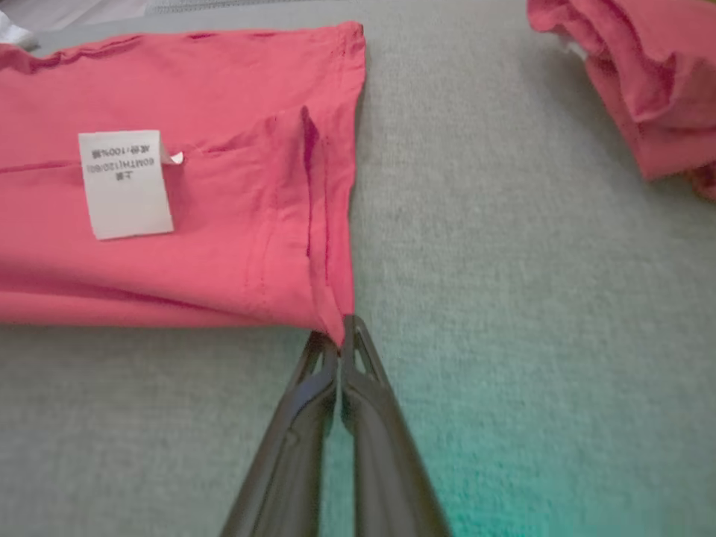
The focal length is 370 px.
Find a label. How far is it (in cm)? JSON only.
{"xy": [123, 155], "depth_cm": 12.8}
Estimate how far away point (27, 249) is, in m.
0.135
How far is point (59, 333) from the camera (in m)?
0.126
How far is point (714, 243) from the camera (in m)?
0.127
